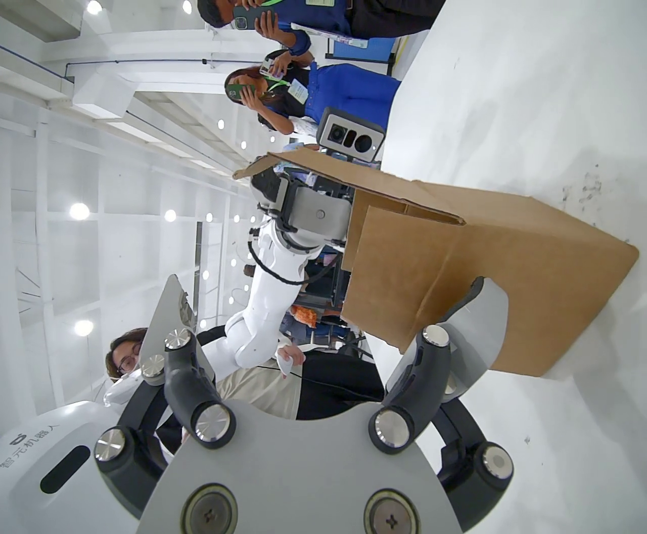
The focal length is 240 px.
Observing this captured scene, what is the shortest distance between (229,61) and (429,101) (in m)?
3.320

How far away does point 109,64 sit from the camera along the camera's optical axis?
100.73 inches

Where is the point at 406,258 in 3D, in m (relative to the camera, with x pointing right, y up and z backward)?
(0.042, 0.000, -0.109)

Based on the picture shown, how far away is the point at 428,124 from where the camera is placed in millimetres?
364

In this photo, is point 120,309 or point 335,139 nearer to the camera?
point 335,139

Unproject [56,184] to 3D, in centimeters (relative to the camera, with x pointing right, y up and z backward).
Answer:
(-311.8, 89.9, -279.0)

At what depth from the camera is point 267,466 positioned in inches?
1.97

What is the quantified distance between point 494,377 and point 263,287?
29.7 centimetres

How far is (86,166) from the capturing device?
3.081 meters

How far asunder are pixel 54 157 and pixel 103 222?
942mm

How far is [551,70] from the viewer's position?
5.34 inches

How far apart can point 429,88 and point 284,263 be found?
0.361 m

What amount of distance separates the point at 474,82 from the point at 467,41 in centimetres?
6.8

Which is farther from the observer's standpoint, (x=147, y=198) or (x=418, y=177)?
(x=147, y=198)

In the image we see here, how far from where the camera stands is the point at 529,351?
0.381 feet

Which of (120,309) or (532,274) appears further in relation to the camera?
(120,309)

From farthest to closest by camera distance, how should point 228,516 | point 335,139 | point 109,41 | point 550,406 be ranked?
point 109,41
point 335,139
point 550,406
point 228,516

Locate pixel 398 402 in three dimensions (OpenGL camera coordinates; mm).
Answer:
(22, -37, -61)

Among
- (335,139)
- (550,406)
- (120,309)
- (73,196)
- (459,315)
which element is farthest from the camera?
(120,309)

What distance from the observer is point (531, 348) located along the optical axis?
11.5 centimetres

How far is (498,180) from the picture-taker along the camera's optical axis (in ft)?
0.609

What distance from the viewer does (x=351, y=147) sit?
0.813 feet

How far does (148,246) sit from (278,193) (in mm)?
4621
